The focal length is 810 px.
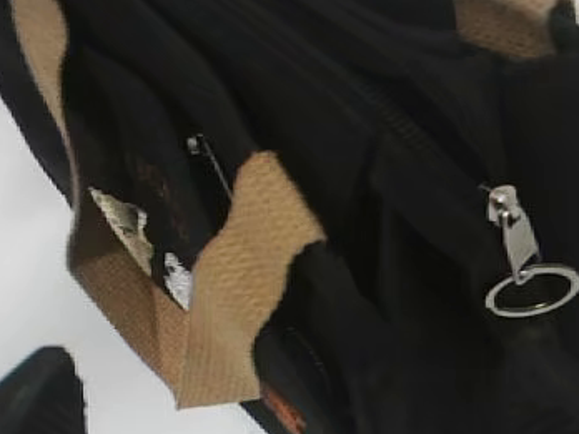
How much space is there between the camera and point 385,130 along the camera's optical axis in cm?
18.5

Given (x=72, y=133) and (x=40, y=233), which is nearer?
(x=72, y=133)

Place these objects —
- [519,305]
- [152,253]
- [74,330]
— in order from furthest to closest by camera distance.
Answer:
[74,330]
[152,253]
[519,305]

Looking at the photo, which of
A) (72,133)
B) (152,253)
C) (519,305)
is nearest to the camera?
(519,305)

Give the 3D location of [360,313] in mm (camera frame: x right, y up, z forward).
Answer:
(17, -24, 198)

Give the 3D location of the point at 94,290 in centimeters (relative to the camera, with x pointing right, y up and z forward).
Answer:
(-7.5, -2.8, 31.6)

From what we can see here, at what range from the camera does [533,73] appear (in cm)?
17.7

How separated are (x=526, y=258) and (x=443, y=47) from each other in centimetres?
5.5

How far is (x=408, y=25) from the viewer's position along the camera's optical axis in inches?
7.62

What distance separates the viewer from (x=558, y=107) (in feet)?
0.59

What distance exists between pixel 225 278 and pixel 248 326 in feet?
0.04

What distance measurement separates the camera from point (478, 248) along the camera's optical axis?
0.19 m

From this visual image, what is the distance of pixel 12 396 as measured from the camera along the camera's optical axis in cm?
10.0

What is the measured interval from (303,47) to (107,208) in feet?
0.50

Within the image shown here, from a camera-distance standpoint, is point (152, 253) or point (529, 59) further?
point (152, 253)

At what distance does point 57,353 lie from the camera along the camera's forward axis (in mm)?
114

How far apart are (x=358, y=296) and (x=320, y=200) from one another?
0.03m

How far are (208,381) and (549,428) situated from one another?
170mm

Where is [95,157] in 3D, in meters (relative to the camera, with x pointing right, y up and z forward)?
(-0.070, 0.021, 0.295)

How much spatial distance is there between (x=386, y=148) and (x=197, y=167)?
0.08 meters

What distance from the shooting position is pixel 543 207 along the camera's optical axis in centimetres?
20.3

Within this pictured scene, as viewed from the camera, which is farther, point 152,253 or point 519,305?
point 152,253

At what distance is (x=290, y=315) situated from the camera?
0.21 metres
